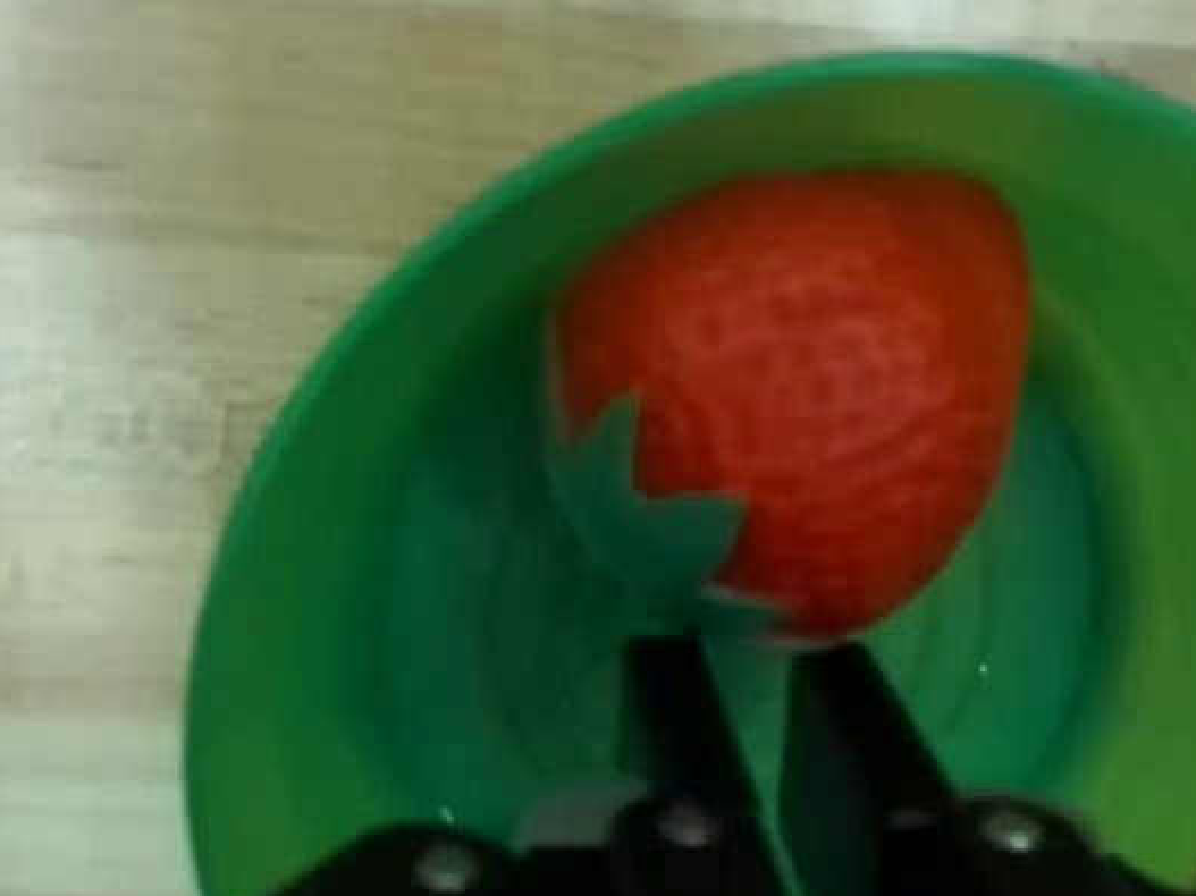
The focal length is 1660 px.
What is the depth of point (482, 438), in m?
0.179
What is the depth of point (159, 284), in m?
0.178
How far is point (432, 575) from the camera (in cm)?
18.4
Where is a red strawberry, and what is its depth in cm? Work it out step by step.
Position in the image: (802, 316)
Edges: (671, 209), (981, 509)
Span in pixels = √((981 − 671)² + (509 − 209)²) = 431 px
Actual span ≈ 4.0 cm
Distance from the camera = focal length × actual span ÷ span in pixels = 1660 × 4.0 ÷ 431 = 15.4 cm
